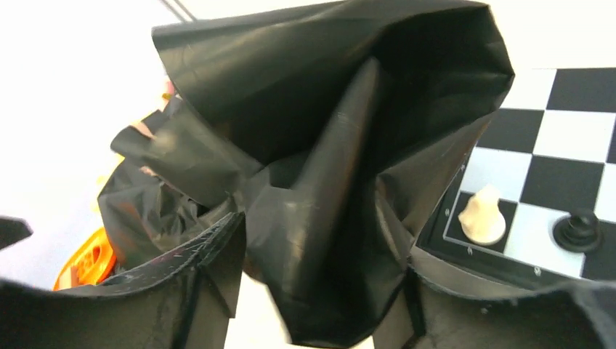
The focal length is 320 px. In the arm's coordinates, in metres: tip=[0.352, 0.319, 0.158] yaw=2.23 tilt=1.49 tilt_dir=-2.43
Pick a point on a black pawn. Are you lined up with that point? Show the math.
Black pawn: at (578, 236)
Where the gripper would land if lowered straight down: (374, 276)
Offset right in the image ~ 0.118 m
Offset up in the image ~ 0.000 m
Image right, in the arm's axes = (cos(yaw), sin(yaw)) = (cos(2.23), sin(2.23)) = (-0.612, 0.790)
Image up, in the arm's axes = (-sin(yaw), cos(yaw)) = (-0.790, -0.612)
Move = offset right * image right + offset up * image up = 0.118 * (-0.612, 0.790) + 0.000 * (-0.790, -0.612) = (-0.072, 0.093) m
Target = tip + move = (0.352, 0.319) + (-0.072, 0.093) = (0.280, 0.412) m
Length of the move = sqrt((-0.072)**2 + 0.093**2) = 0.118 m
Lined up (within 0.02 m)? 0.118 >= 0.02, so no
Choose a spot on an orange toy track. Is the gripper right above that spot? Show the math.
Orange toy track: at (88, 267)
Where the gripper would land if lowered straight down: (374, 276)
Offset right in the image ~ -0.411 m
Offset up in the image ~ 0.075 m
Image right, in the arm's axes = (cos(yaw), sin(yaw)) = (cos(2.23), sin(2.23)) = (-0.612, 0.790)
Image up, in the arm's axes = (-sin(yaw), cos(yaw)) = (-0.790, -0.612)
Move = offset right * image right + offset up * image up = -0.411 * (-0.612, 0.790) + 0.075 * (-0.790, -0.612) = (0.192, -0.371) m
Target = tip + move = (0.352, 0.319) + (0.192, -0.371) = (0.544, -0.052) m
Length of the move = sqrt(0.192**2 + (-0.371)**2) = 0.418 m
Lined up (within 0.02 m)? 0.418 >= 0.02, so no
